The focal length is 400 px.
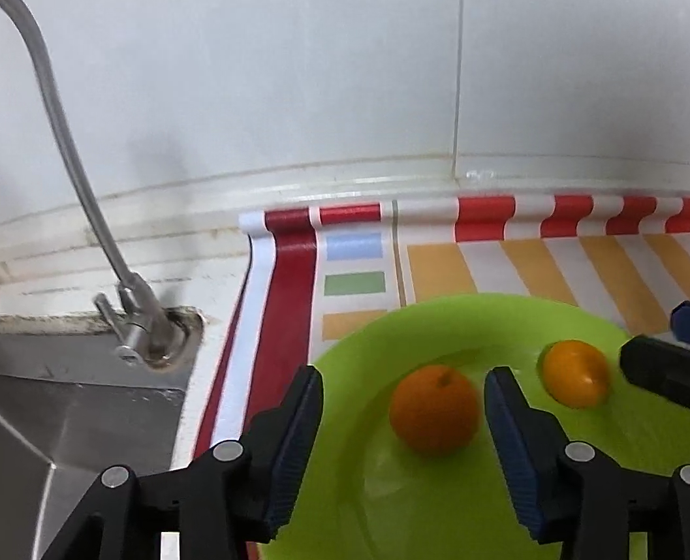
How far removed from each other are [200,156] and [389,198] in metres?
0.144

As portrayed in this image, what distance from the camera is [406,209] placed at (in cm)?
27.1

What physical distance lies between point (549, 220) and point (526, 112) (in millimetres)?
87

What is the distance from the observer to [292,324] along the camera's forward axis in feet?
0.825

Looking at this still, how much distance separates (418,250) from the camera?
0.290m

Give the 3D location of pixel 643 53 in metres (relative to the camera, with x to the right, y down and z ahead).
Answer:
(0.212, -0.170, 0.198)

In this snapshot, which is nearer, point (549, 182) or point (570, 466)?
point (570, 466)

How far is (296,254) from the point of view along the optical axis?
0.302 metres

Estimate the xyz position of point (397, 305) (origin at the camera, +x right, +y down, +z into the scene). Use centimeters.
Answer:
(3.3, 1.6, 25.4)

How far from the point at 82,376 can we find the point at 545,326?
1.068ft

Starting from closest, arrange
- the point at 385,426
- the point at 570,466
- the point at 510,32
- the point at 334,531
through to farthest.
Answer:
1. the point at 570,466
2. the point at 334,531
3. the point at 385,426
4. the point at 510,32

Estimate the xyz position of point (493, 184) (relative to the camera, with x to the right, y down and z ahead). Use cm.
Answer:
(10.8, -7.1, 27.5)

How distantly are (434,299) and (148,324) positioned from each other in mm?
182

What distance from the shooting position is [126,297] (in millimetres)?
231

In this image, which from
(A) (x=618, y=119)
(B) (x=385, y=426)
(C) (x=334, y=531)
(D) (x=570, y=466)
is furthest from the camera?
(A) (x=618, y=119)

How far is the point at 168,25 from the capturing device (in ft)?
0.678

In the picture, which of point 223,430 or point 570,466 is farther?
point 223,430

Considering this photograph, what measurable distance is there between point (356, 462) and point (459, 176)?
0.212 metres

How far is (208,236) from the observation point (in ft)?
0.994

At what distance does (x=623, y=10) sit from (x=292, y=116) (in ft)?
0.814

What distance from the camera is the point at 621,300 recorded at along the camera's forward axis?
0.753ft

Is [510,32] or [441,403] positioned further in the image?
[510,32]

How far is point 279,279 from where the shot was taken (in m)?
0.286
